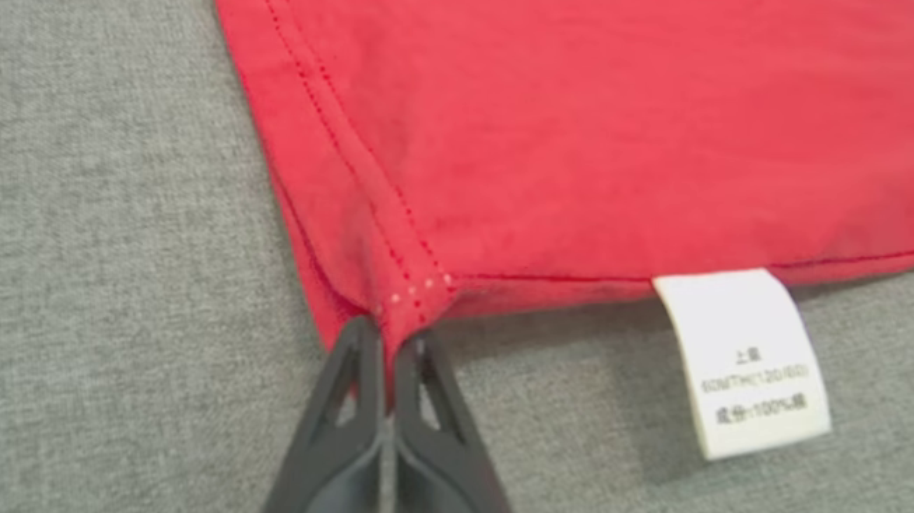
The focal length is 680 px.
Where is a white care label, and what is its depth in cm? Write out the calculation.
Pixel: (741, 359)
Endpoints: (722, 273), (771, 448)
Span in pixels = √((771 - 722)² + (448 - 273)²) = 182 px
Real span ≈ 3.1 cm
Depth = focal length × real span / span in pixels = 680 × 3.1 / 182 = 11.6 cm
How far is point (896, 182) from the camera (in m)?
0.157
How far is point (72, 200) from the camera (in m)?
0.124
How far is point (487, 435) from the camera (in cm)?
11.7
